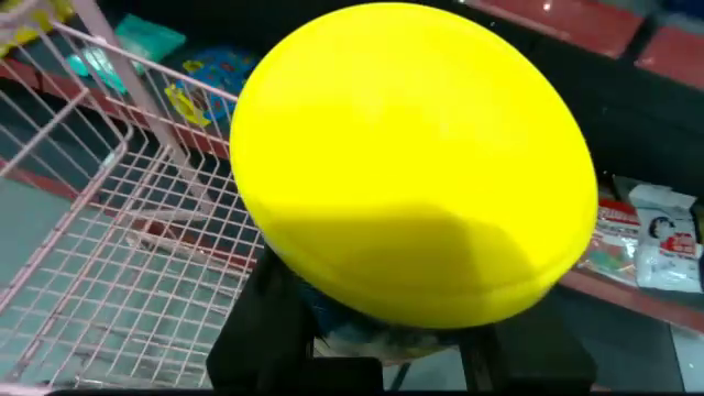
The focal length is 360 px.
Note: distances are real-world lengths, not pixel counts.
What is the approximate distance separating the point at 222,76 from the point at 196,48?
0.126 m

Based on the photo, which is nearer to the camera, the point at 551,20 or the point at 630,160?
the point at 551,20

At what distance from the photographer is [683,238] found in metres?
0.720

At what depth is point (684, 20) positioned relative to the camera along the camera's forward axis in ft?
1.106

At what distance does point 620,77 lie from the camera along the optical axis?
26.31 inches

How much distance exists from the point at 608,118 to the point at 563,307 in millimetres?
623

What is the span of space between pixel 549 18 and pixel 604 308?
3.659 feet

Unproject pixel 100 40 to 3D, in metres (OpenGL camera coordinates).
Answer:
(-0.303, 0.198, -0.447)

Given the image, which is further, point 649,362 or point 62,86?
point 649,362

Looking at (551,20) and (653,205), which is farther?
(653,205)

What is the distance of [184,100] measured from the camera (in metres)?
0.676

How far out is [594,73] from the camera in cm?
67.6

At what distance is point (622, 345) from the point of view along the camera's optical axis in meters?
1.088

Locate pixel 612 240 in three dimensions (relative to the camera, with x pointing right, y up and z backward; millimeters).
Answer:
(514, -77, -690)

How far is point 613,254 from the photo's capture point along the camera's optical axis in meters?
0.682

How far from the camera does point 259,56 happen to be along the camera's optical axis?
0.827m

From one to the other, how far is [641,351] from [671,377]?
0.104 meters
